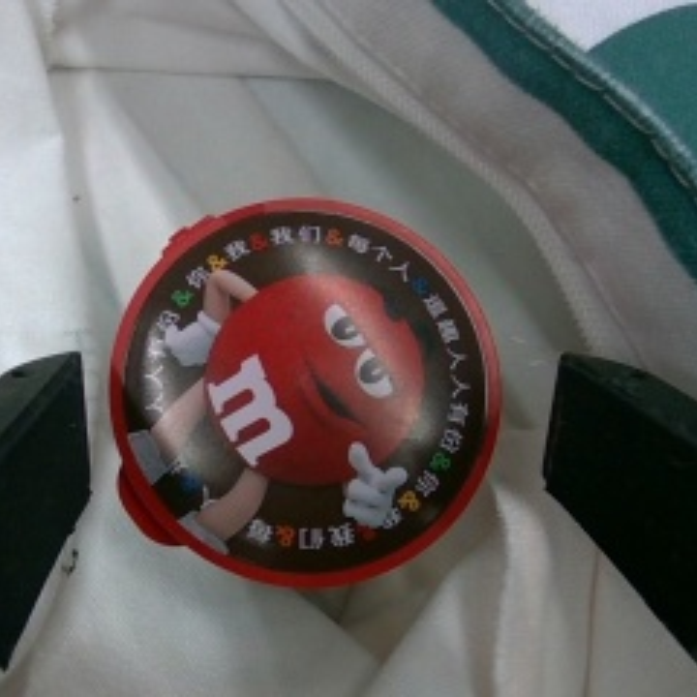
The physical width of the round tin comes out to 6.3 cm.
